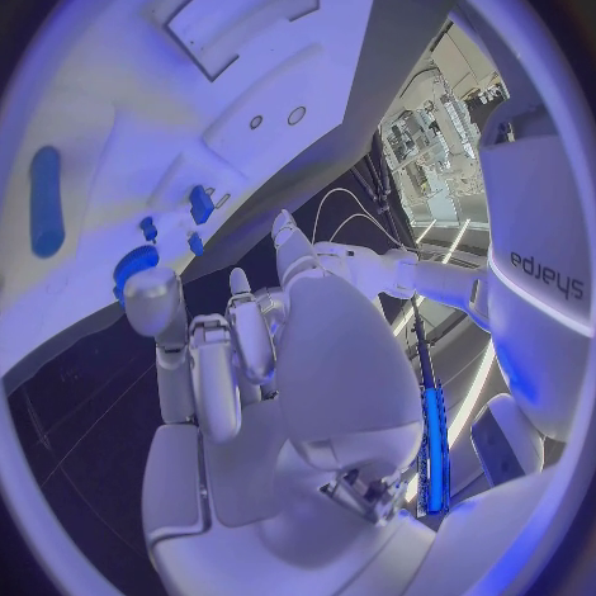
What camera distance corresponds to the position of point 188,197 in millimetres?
141

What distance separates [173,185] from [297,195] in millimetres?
404

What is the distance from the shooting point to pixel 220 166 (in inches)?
5.51

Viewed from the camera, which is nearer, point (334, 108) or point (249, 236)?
point (334, 108)

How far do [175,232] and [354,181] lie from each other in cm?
69.6

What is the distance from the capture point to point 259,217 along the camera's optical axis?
0.408m

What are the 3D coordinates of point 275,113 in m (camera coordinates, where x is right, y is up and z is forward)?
(-0.018, 0.132, 0.117)

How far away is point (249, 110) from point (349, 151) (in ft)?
1.228

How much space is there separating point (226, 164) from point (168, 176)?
0.061 metres

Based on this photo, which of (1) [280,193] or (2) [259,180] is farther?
(1) [280,193]

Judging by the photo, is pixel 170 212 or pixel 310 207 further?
pixel 310 207

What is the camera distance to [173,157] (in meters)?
0.091

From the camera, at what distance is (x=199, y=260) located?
1.131 feet

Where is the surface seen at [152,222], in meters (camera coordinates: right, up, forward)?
(-0.145, 0.061, 0.127)

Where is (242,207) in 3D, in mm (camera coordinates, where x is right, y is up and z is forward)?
(-98, 131, 280)

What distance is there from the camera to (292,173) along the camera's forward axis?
289 mm

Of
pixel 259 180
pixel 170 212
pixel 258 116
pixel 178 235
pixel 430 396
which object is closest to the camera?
pixel 258 116

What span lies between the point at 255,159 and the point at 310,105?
0.077 m

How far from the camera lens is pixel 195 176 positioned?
0.125 meters

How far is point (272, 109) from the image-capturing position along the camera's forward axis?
11.0cm

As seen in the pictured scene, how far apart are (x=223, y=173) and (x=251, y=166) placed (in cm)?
4.0

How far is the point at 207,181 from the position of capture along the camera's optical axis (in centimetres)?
14.3

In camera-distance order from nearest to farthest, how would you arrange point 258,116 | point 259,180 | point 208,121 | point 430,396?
point 208,121 → point 258,116 → point 259,180 → point 430,396
